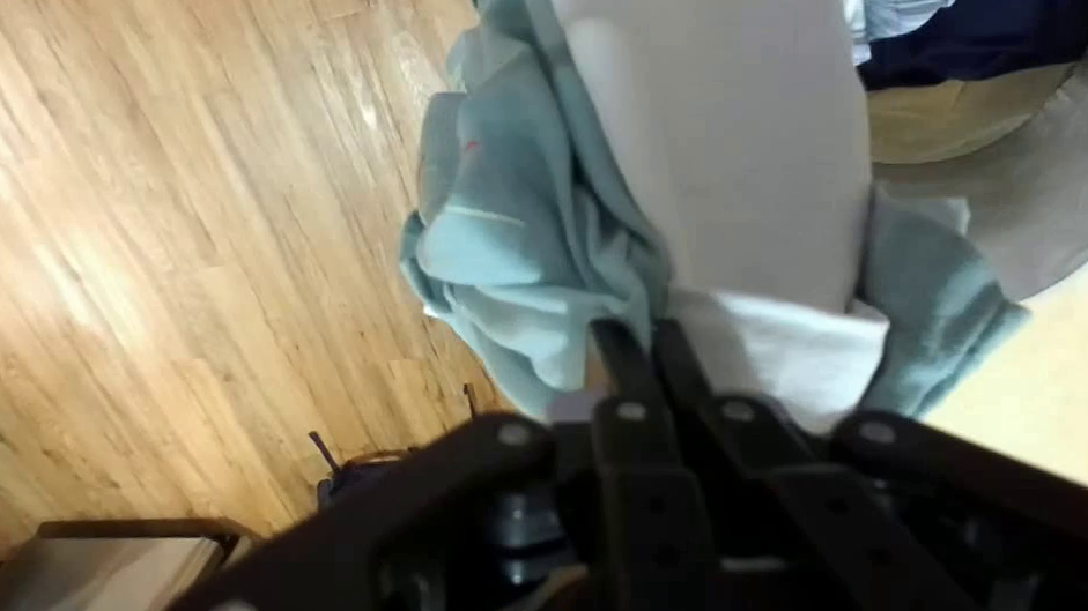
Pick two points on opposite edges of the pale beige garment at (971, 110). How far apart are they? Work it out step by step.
Real size ≈ 5.9 cm
Endpoints: (967, 82), (977, 149)
Size in the image = √((977 − 967)² + (149 − 82)²) = 68 px
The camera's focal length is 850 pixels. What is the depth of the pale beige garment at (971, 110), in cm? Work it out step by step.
Distance from the camera = focal length × real size / size in the image = 850 × 5.9 / 68 = 73.8 cm
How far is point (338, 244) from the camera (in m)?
1.759
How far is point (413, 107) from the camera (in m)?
1.545
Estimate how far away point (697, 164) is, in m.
0.174
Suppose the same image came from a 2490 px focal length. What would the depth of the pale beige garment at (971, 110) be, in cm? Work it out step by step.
Distance from the camera = focal length × real size / size in the image = 2490 × 5.9 / 68 = 216.0 cm
